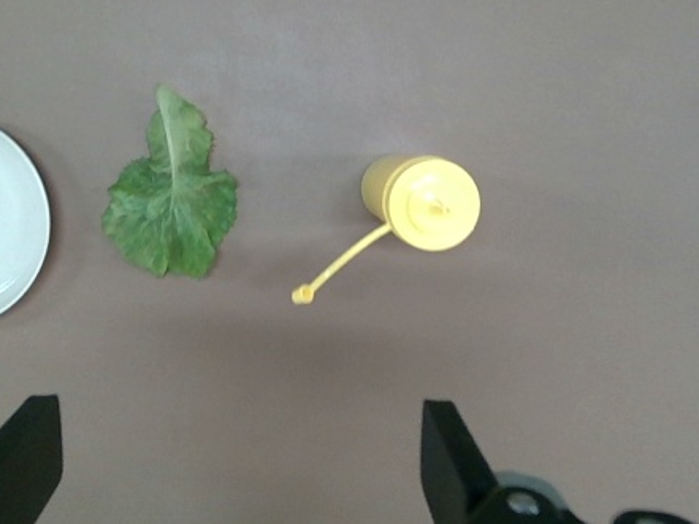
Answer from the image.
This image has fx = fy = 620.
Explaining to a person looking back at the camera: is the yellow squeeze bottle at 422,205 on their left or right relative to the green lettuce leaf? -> left
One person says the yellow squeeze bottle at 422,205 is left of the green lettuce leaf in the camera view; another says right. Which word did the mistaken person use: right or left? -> left
